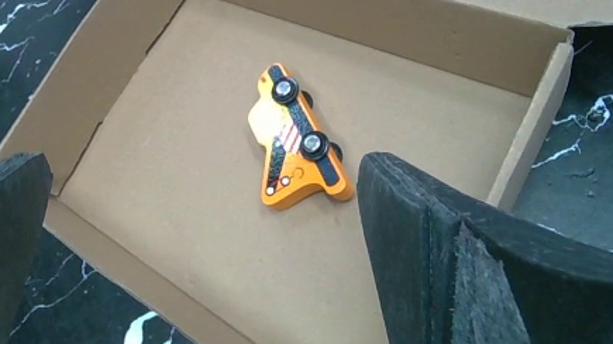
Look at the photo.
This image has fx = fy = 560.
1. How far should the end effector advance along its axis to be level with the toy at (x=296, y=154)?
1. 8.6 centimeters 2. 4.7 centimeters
1
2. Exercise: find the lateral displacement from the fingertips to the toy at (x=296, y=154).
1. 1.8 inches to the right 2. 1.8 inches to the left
1
